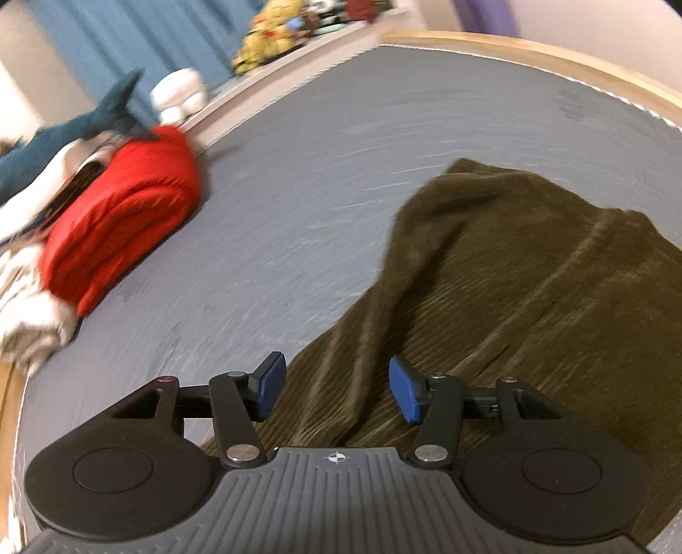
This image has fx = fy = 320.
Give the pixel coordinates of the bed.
<341, 141>
